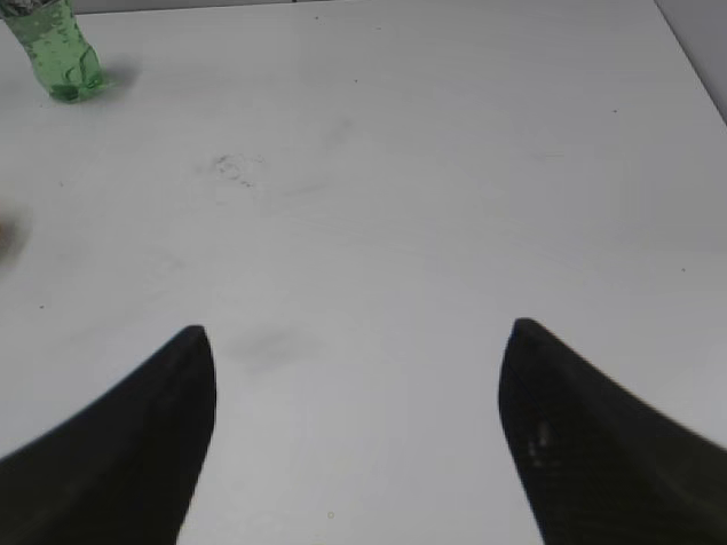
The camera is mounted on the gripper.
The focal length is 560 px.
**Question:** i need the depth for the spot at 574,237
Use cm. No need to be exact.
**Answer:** 42

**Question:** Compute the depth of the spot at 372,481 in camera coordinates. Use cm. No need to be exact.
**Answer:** 33

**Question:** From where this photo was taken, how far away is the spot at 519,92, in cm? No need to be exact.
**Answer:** 52

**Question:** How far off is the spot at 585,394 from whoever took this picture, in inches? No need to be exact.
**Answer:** 4

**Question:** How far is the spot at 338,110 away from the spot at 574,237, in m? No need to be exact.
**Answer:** 0.24

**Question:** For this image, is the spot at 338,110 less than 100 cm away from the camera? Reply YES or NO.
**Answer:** YES

